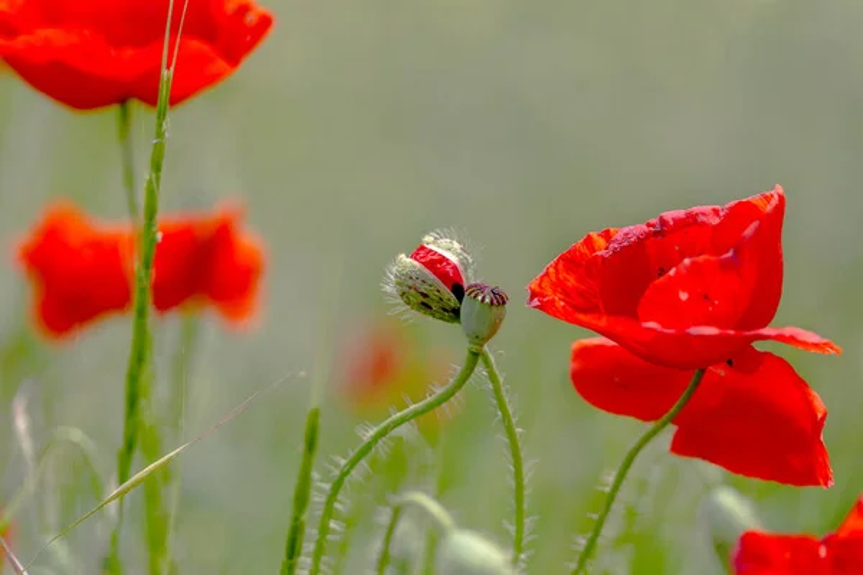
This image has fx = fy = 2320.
What's the camera's distance to the curved stem located at 515,459? A rough figure will do. Answer: Roughly 47 cm.
At what distance from the camera does the red poppy flower located at 681,283 appear? A rough figure will do. Answer: Roughly 48 cm.
Need depth of the green blade of grass located at 157,466 from the camera. A rough figure will do. Answer: Roughly 46 cm.
